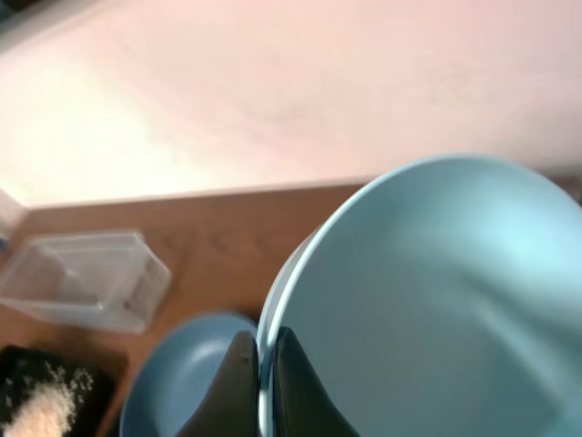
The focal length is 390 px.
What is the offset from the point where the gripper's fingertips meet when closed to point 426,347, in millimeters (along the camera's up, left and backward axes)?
(-12, -54, -49)

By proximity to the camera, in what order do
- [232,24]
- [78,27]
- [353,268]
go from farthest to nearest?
[78,27]
[232,24]
[353,268]

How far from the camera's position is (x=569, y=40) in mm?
374

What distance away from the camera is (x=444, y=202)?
0.137 meters

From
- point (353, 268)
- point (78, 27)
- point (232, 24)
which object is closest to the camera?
point (353, 268)

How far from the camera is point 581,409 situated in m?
0.137

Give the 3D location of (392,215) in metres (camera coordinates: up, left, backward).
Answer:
(0.001, -0.034, -0.135)

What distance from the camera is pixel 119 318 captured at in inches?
21.48

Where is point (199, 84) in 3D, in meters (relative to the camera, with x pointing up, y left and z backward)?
(0.184, 0.126, -0.531)

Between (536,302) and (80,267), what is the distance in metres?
0.781

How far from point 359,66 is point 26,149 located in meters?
0.738

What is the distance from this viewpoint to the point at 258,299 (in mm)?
543

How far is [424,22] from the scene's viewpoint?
0.393m

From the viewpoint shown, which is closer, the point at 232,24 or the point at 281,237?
the point at 232,24

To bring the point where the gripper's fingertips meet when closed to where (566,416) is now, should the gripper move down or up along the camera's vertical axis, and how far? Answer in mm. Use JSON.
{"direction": "down", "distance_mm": 33}

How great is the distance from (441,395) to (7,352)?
2.479ft

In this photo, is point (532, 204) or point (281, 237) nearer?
point (532, 204)

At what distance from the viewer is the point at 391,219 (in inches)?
5.34

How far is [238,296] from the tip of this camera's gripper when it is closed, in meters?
0.477

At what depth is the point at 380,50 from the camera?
0.428 m

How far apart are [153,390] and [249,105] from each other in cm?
39.2

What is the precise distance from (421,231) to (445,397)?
5.9 centimetres

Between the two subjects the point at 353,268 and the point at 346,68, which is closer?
the point at 353,268

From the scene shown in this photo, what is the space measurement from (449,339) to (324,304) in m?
0.054

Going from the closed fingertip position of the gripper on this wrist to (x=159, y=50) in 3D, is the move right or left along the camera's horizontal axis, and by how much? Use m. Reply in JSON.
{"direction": "left", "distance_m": 0.166}

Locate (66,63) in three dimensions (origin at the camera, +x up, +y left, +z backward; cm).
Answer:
(23.3, 33.9, -56.7)

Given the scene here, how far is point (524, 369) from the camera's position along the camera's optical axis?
14.7 centimetres
